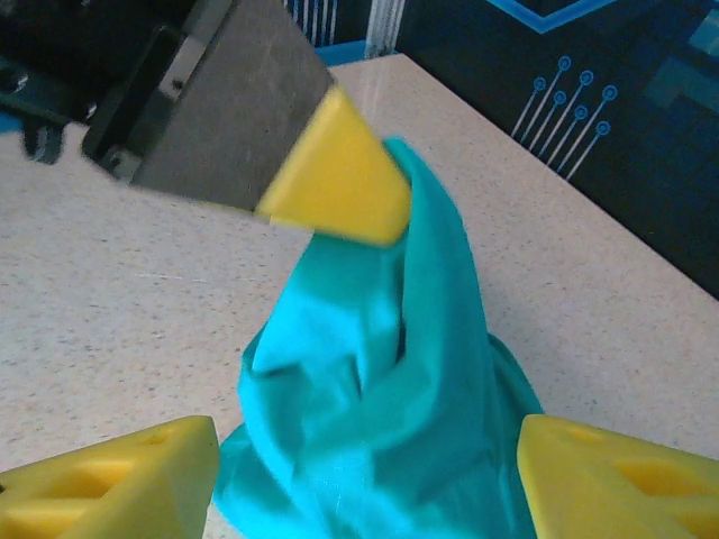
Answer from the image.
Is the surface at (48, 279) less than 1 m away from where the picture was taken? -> Yes
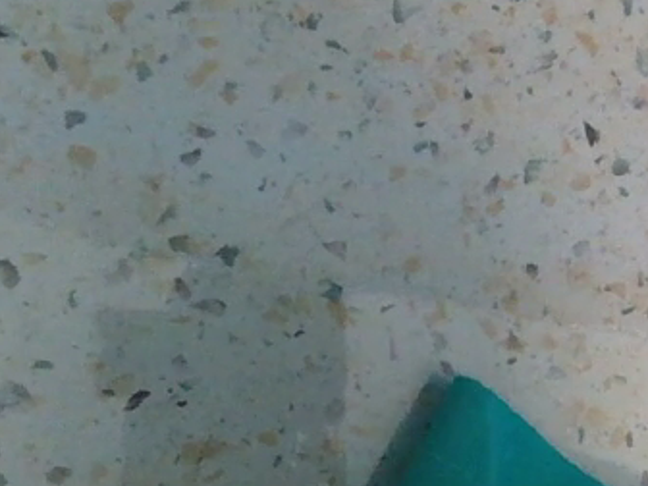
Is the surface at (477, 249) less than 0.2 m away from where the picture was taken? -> Yes
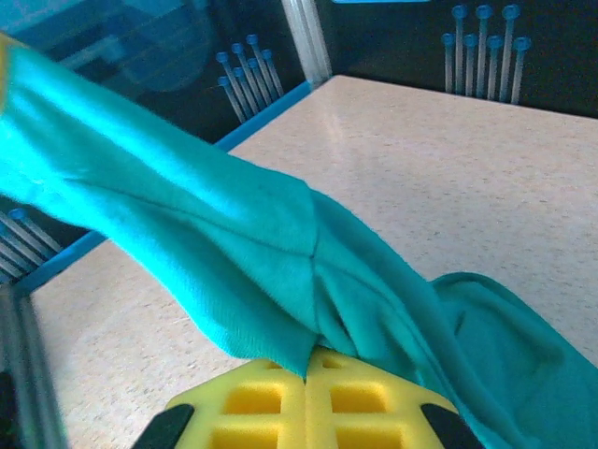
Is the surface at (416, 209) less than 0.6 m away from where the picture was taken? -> Yes
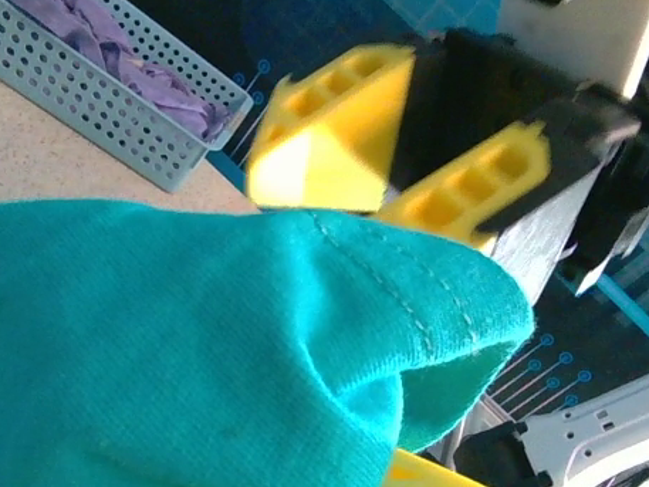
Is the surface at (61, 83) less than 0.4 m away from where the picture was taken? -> No
